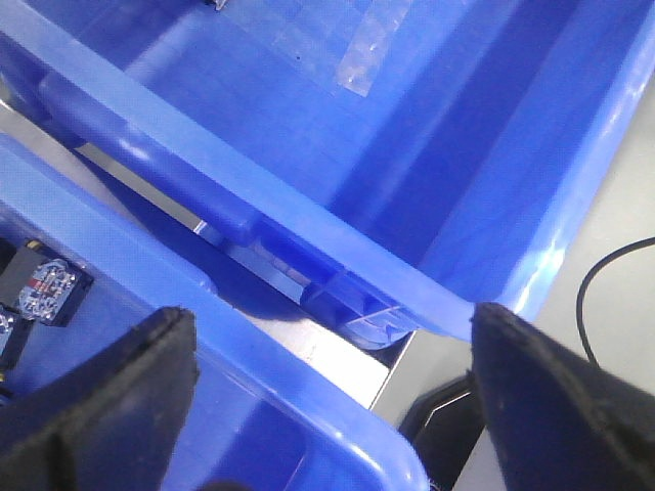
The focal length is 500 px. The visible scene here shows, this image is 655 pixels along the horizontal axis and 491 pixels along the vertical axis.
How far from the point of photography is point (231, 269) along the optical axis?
339mm

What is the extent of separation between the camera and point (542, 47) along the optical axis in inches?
17.52

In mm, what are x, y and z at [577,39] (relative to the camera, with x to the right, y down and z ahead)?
(184, -136, 374)

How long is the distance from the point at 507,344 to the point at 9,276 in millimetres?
282

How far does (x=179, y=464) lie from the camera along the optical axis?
1.002 feet

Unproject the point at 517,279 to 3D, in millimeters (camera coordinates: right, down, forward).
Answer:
(76, 23, 202)

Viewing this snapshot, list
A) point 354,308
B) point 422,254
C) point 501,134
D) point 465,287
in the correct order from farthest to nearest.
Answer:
point 501,134, point 422,254, point 354,308, point 465,287

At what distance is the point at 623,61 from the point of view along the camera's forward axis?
247mm

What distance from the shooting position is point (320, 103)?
396 mm

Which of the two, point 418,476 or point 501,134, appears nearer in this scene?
point 418,476

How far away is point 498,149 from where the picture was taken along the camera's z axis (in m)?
0.381

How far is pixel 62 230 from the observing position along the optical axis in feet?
0.587

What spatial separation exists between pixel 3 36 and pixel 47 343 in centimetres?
18.5

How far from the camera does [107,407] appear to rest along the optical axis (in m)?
0.075

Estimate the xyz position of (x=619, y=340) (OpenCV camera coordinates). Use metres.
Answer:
(0.580, 0.234, 1.008)

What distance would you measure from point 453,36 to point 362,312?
11.23 inches

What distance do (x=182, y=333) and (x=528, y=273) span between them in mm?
148

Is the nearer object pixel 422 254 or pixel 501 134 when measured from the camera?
pixel 422 254

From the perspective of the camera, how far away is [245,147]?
0.372m

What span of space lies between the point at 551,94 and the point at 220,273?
25.2 cm

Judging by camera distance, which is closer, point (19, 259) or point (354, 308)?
point (354, 308)

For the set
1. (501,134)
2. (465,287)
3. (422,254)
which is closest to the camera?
(465,287)

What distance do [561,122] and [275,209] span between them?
176 mm
